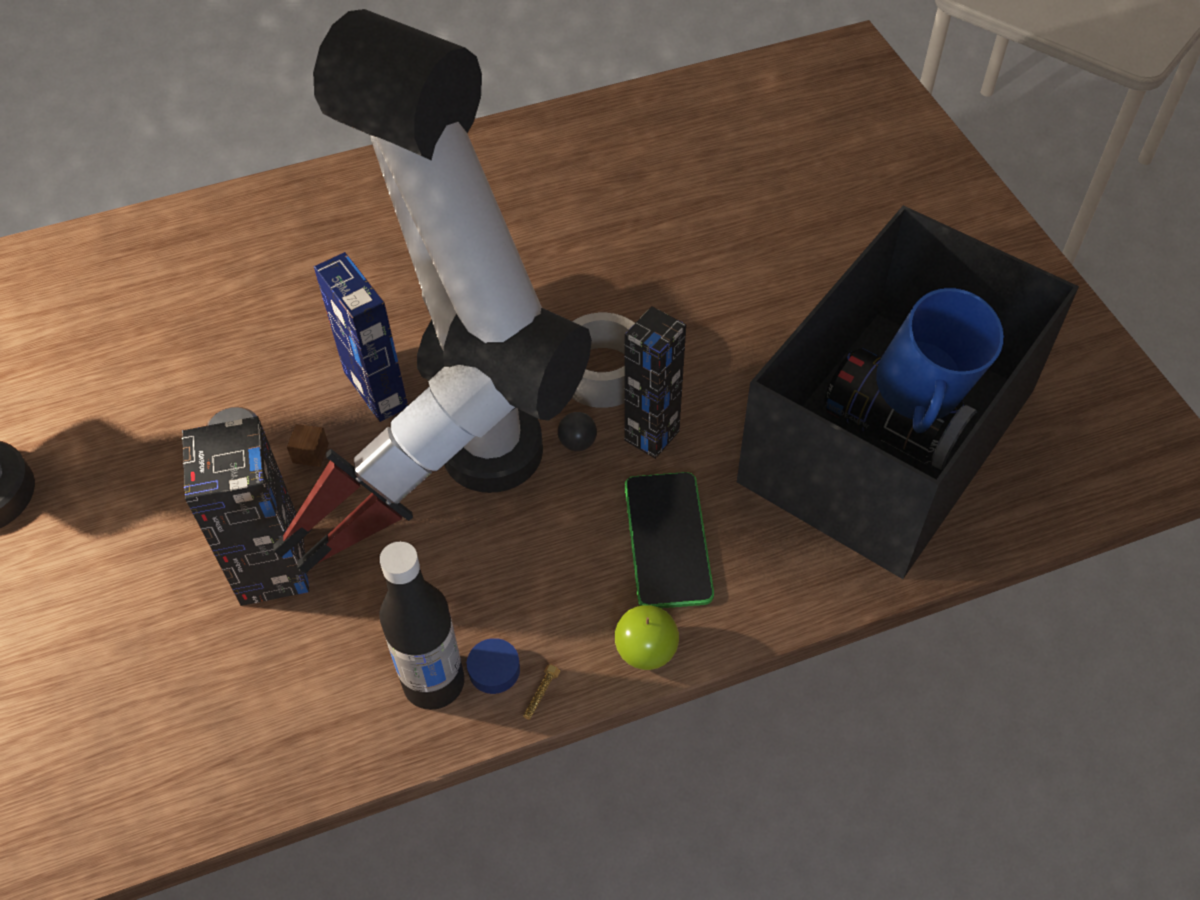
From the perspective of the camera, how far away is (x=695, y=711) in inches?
76.76

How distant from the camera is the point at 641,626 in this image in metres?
1.16

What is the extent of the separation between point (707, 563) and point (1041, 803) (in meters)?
0.92

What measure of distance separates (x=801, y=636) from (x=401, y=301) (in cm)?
62.4

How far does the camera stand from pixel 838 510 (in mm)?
1232

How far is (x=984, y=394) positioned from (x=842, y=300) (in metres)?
0.22

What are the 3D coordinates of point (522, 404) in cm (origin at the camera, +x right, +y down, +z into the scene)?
(-6.2, -3.6, 98.1)

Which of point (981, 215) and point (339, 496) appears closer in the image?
point (339, 496)

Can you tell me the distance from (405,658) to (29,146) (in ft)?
7.15

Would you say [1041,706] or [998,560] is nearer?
[998,560]

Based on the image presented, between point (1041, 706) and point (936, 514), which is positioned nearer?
point (936, 514)

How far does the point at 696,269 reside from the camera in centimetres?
149.9

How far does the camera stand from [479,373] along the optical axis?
0.98 m

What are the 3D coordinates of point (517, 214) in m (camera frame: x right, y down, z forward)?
(-0.104, -0.297, 1.559)

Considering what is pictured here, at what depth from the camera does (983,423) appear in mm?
1155

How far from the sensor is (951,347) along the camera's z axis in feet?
4.17

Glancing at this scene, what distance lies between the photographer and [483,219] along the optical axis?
0.93m
